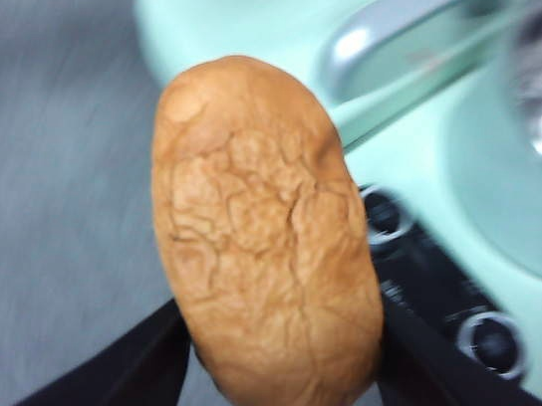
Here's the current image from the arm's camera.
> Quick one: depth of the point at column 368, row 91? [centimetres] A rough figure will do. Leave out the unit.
25
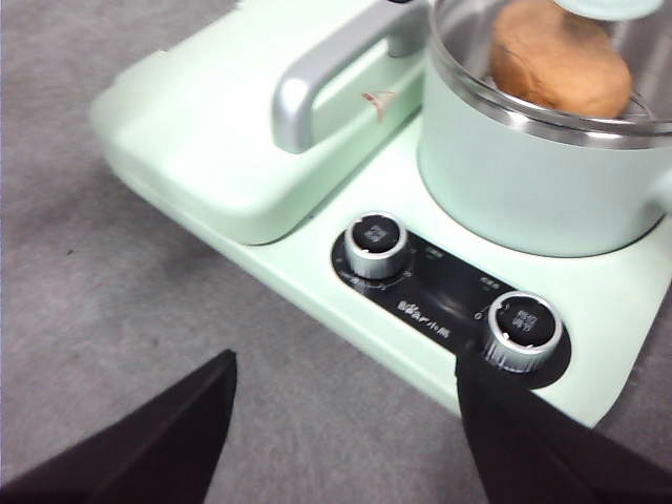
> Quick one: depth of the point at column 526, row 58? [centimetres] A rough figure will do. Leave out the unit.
25
